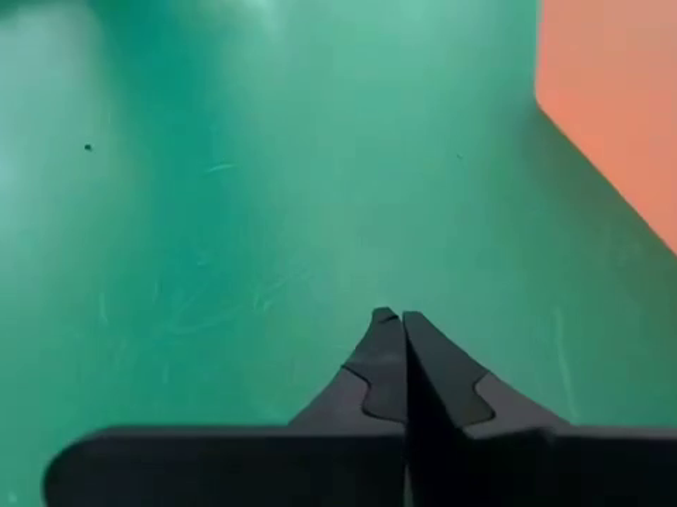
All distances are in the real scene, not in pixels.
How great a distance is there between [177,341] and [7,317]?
5.0 cm

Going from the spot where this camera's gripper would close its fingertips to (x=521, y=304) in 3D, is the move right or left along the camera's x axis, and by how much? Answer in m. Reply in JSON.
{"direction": "right", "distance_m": 0.032}

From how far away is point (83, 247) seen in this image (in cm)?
14.2

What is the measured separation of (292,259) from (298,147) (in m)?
0.05

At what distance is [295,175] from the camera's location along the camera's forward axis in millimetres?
156

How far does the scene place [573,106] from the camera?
14.8 cm

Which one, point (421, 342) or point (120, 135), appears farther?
point (120, 135)

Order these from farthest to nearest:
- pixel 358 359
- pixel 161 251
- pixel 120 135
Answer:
pixel 120 135
pixel 161 251
pixel 358 359

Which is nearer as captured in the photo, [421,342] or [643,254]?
[421,342]

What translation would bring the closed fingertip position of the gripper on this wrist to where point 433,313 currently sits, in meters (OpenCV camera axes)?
(0.009, -0.003, 0.009)

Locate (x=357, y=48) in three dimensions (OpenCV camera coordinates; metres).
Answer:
(0.009, -0.092, 0.202)

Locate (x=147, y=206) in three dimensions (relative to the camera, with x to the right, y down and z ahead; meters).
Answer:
(-0.062, -0.015, 0.151)

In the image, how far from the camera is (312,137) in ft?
0.55

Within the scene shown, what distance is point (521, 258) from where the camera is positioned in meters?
0.12

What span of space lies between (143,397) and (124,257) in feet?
0.15

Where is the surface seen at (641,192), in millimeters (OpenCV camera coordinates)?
(88, -18, 127)

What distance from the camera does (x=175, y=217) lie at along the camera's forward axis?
14.7 centimetres

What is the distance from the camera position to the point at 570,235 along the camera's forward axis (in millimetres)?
127

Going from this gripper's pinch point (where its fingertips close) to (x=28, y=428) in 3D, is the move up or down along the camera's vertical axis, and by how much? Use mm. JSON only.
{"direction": "down", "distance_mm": 22}

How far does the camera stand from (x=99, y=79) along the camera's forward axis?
0.20m

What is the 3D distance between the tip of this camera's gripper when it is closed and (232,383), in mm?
43

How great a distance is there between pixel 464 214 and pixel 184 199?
91mm

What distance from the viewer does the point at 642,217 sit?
129 millimetres

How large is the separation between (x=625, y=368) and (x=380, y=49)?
0.16m

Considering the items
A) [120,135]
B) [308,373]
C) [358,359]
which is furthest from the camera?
[120,135]

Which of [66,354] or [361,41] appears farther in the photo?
[361,41]

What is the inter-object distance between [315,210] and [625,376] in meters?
0.10
